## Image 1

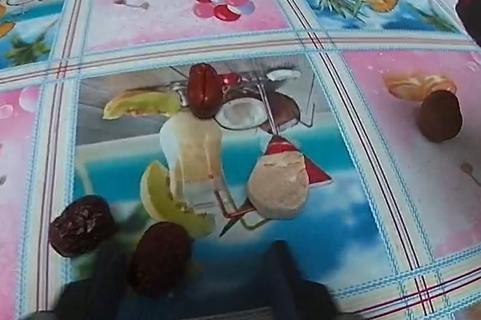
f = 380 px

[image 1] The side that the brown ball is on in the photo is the right.
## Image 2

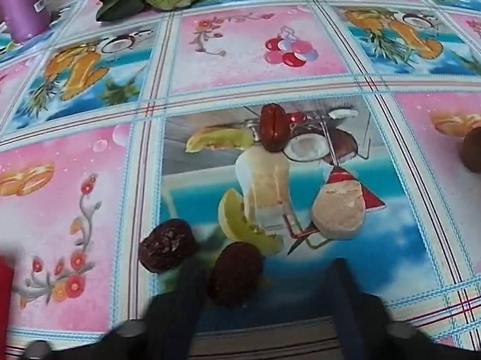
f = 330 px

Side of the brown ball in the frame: right.
